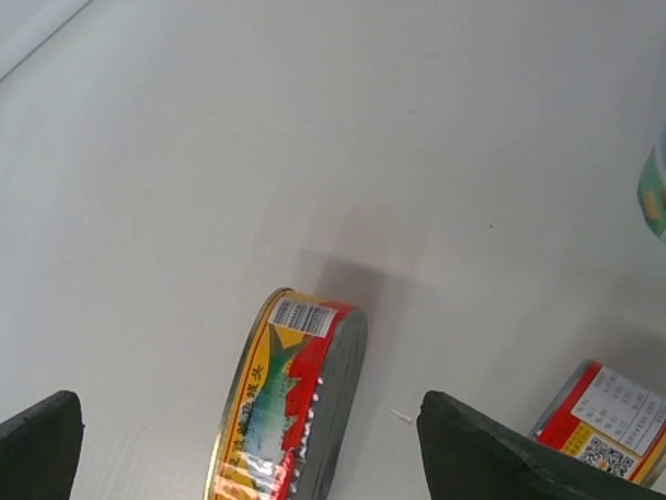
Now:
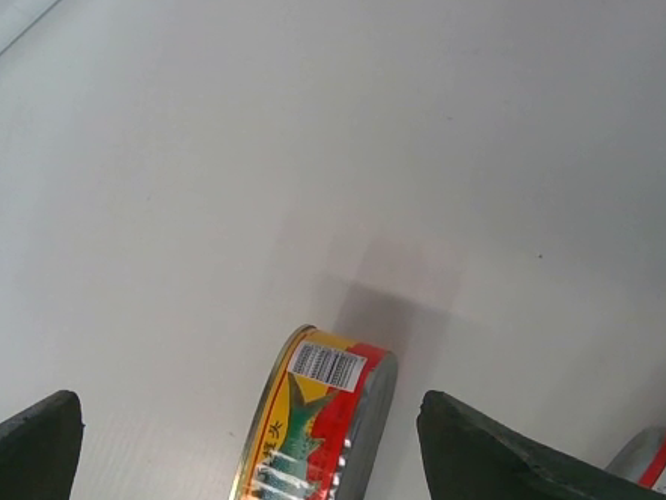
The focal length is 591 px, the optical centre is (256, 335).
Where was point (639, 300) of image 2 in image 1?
[576, 260]
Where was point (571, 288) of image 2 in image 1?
[518, 252]
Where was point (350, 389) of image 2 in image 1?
[322, 335]
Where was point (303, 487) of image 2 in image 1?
[282, 422]
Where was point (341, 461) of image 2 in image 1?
[315, 396]
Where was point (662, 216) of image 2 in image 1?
[592, 187]
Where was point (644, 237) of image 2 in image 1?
[578, 206]
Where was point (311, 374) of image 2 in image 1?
[288, 324]
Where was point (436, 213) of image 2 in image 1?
[400, 192]
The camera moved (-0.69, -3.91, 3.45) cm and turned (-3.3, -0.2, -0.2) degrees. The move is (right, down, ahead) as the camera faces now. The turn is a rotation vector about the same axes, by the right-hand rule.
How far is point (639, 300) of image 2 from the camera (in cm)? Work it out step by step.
Match in image 1: (576, 260)
Lens distortion: small
With the camera's turn undone = (576, 260) rotated by (3.3, 0.2, 0.2) degrees = (582, 226)
Parallax in y = 226 - 300 = -74 px
Pixels from centre = 226 - 335 = -109 px
Depth = (focal length × move down - pixels from centre × move ahead) / parallax = (591 × (-3.91) - (-109) × 3.45) / (-74) = (-2310.81 - (-376.05)) / (-74) = -1934.76 / (-74) = 26.1 cm
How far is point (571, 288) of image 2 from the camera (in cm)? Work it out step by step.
Match in image 1: (518, 252)
Lens distortion: small
With the camera's turn undone = (518, 252) rotated by (3.3, 0.2, 0.2) degrees = (523, 218)
Parallax in y = 218 - 288 = -70 px
Pixels from centre = 218 - 335 = -117 px
Depth = (focal length × move down - pixels from centre × move ahead) / parallax = (591 × (-3.91) - (-117) × 3.45) / (-70) = (-2310.81 - (-403.65)) / (-70) = -1907.16 / (-70) = 27.2 cm
